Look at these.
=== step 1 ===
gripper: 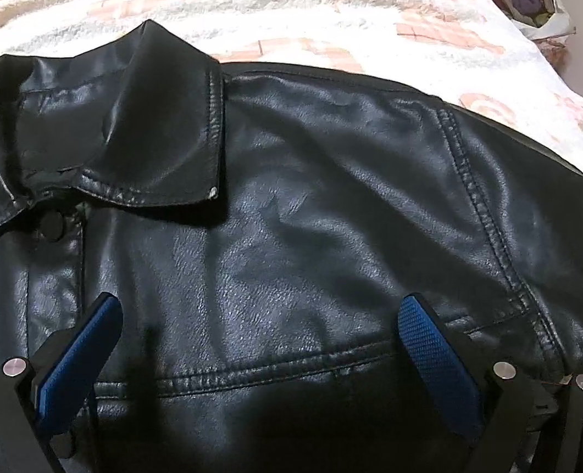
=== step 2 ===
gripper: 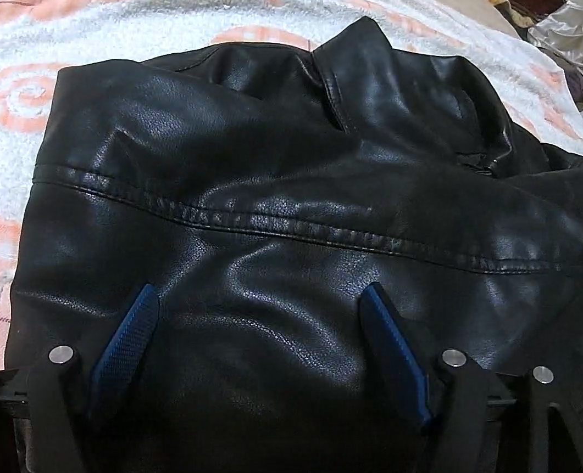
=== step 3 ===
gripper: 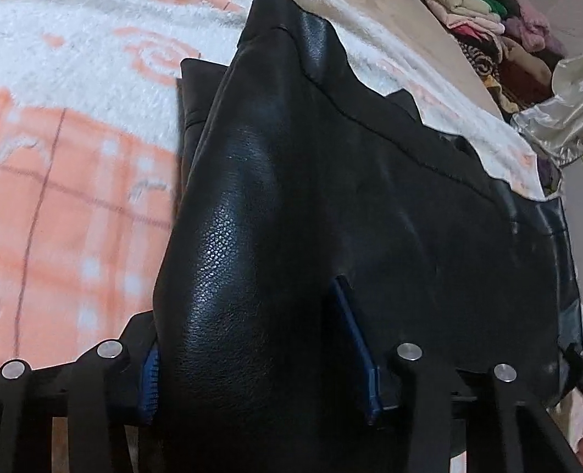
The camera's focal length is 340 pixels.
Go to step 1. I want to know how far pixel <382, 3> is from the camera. 28.3 cm
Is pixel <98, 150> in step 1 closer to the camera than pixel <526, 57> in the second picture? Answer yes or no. yes
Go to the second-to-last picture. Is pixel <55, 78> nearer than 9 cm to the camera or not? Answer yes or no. no
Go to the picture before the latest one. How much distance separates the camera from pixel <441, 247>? 14.5 cm
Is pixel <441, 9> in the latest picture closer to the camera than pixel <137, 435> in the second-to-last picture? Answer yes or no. no
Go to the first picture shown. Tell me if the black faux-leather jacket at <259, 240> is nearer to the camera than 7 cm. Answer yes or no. no
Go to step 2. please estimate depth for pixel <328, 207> 13.6 cm
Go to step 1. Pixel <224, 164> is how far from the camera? 15.6 cm
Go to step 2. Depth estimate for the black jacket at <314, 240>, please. 13.3 cm
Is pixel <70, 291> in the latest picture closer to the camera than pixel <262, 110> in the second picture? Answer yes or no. yes
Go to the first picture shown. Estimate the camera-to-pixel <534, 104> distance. 25.7 cm
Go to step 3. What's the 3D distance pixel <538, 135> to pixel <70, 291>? 209.5 cm
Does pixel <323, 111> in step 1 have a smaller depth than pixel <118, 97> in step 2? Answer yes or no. no
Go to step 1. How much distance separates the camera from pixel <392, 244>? 14.5 cm
